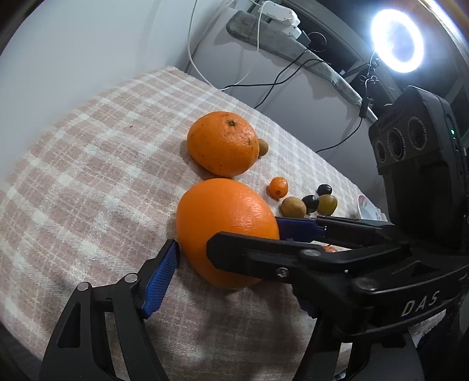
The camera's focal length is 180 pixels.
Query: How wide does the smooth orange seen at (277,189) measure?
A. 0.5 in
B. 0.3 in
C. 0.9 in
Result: C.
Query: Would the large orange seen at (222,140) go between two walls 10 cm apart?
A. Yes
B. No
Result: A.
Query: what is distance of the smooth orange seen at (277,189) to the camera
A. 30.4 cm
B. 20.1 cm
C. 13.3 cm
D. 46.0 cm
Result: B.
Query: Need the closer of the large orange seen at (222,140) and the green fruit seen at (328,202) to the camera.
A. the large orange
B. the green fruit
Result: A.
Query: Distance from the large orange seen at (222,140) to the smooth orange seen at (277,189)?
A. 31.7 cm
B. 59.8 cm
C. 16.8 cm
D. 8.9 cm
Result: D.
